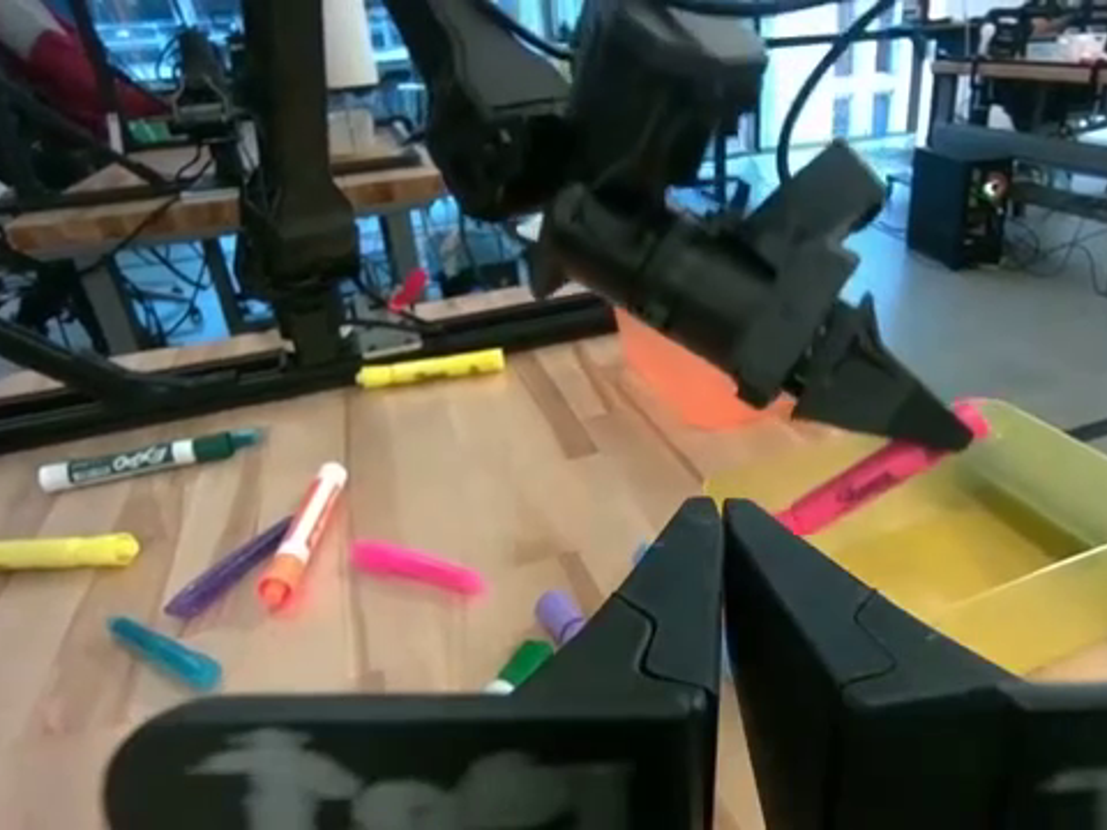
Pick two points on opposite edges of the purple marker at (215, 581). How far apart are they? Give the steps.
Actual size ≈ 7.4 cm
Opposite edges: (172, 614), (286, 528)
Size in the image = √((286 - 172)² + (614 - 528)²) = 143 px
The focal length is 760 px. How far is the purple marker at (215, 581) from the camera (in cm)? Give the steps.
Depth = focal length × actual size / size in the image = 760 × 7.4 / 143 = 39.3 cm
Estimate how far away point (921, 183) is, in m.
3.381
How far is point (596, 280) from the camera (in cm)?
33.9
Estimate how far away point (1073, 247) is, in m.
3.258
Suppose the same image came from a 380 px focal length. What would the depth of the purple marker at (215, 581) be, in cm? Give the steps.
Depth = focal length × actual size / size in the image = 380 × 7.4 / 143 = 19.7 cm
